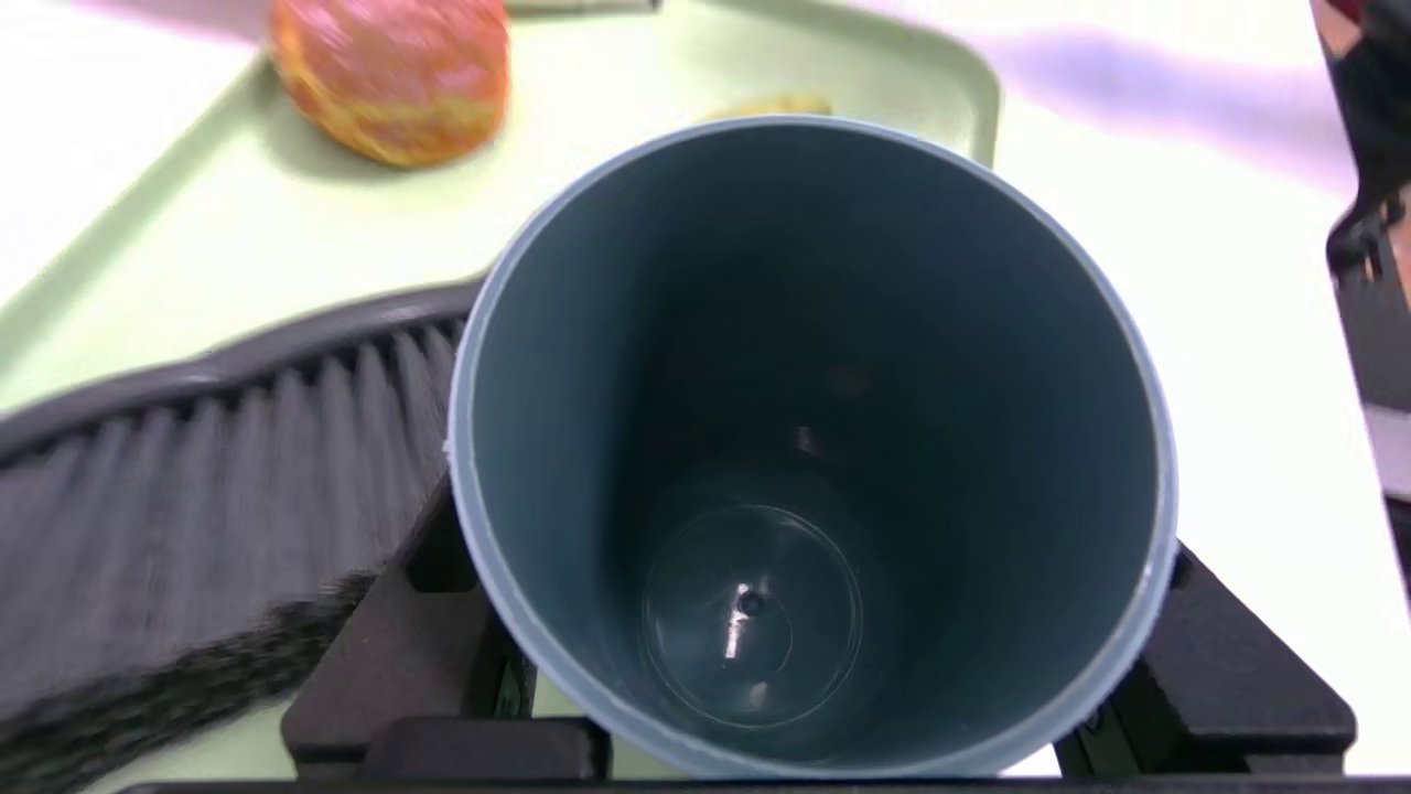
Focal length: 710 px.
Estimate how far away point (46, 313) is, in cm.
20.0
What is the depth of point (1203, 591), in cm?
8.1
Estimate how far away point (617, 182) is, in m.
0.08
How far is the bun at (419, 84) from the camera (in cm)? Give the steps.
True size ~ 7.0 cm
Opposite edges: (283, 84), (509, 84)
Size in pixels = 509 - 283 = 226 px
Distance = focal length * true size / size in pixels = 710 * 7.0 / 226 = 22.0 cm
